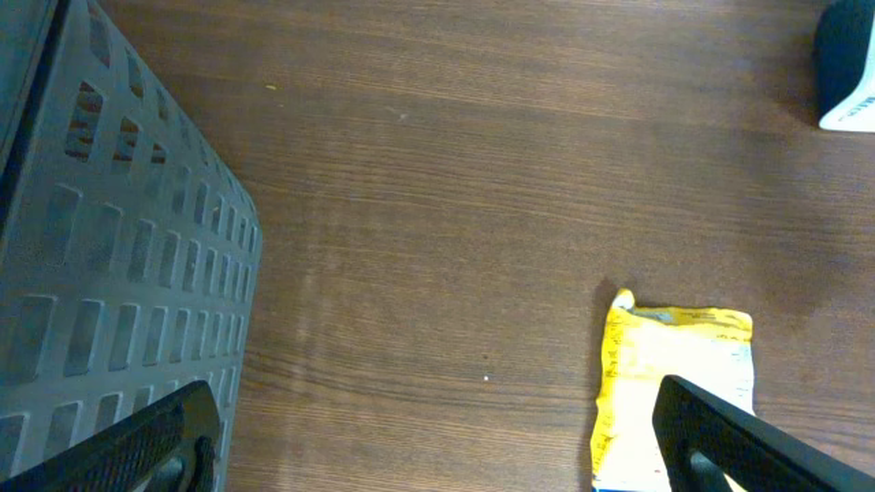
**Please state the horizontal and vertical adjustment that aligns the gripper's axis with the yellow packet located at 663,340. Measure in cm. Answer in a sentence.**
To line the gripper up with the yellow packet located at 663,340 in its own frame, it should move 17.6 centimetres right and 14.5 centimetres down.

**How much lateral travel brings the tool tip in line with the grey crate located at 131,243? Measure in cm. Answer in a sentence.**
The TCP must translate sideways to align with the grey crate located at 131,243, by 13.5 centimetres left.

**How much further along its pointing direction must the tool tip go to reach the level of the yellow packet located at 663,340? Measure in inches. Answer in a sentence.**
The approach depth from the fingertips to the yellow packet located at 663,340 is about 8.1 inches.

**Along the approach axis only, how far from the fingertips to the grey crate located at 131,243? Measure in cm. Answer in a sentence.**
In the gripper's forward direction, the gap from the tips to the grey crate located at 131,243 measures 10.4 centimetres.

